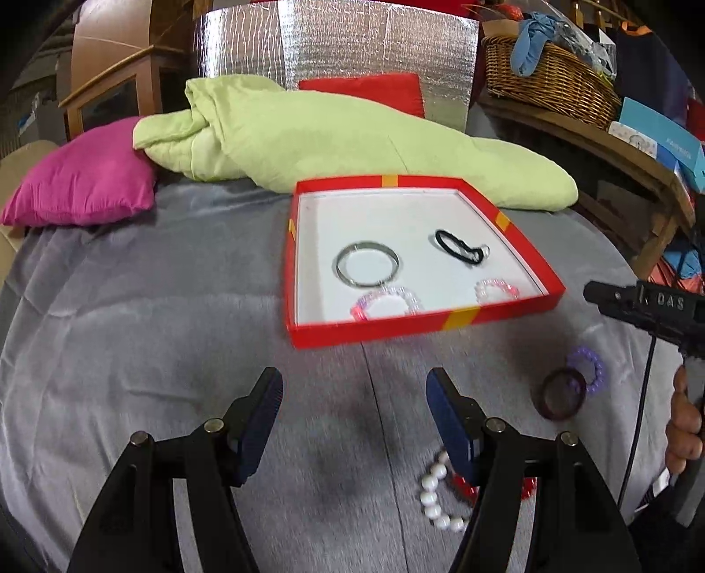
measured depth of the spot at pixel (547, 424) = 15 cm.
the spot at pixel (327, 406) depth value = 17 cm.
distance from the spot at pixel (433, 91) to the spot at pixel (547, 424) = 104 cm.
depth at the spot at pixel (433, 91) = 73 cm.
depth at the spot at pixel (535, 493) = 11 cm.
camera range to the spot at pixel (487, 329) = 22 cm.
